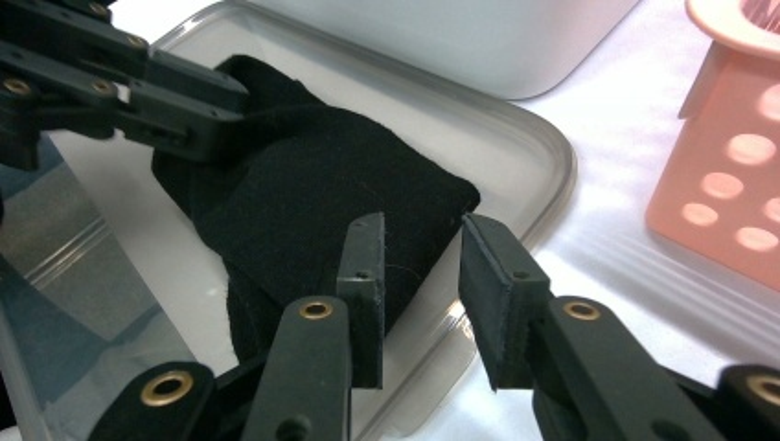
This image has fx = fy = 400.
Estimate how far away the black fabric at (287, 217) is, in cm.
17.5
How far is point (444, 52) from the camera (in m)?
0.19
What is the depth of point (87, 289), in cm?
18.9
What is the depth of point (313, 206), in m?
0.16
